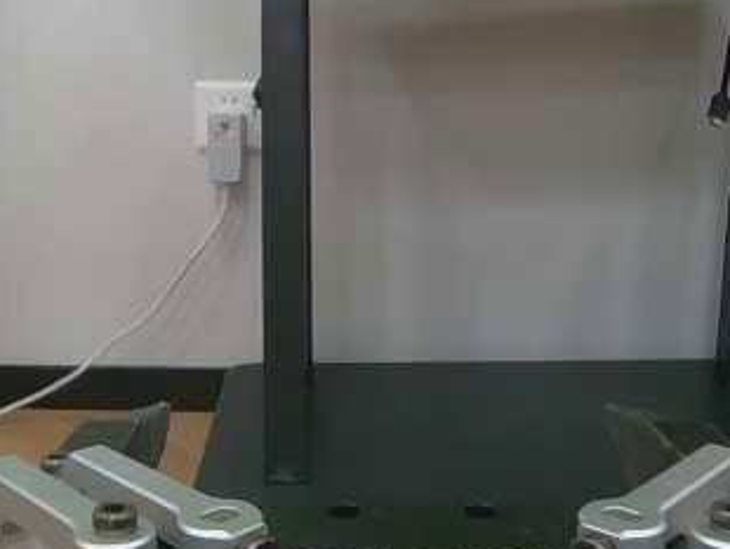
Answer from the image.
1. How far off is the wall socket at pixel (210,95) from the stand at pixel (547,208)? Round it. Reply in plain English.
A straight line from the stand at pixel (547,208) to the wall socket at pixel (210,95) would be 44 cm long.
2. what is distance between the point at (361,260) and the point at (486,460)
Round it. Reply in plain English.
Going straight from the point at (361,260) to the point at (486,460) covers 34 cm.
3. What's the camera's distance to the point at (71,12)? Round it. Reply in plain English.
Looking through the camera, the point at (71,12) is about 110 cm away.
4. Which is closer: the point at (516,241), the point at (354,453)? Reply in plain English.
Measured from the camera, the closer of the point at (516,241) and the point at (354,453) is the point at (354,453).
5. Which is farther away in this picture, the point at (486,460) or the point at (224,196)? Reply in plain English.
Of the pair the point at (486,460) and the point at (224,196), the one farther out is the point at (224,196).
